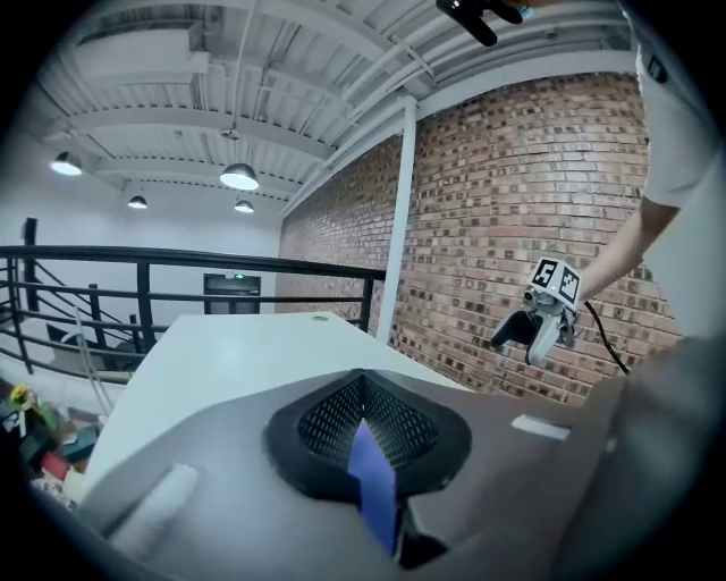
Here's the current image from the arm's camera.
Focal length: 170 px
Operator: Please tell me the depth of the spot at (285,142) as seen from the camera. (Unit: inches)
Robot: It's 77.8 inches away.
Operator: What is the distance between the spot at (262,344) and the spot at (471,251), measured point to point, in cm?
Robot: About 105.7 centimeters, straight-line.
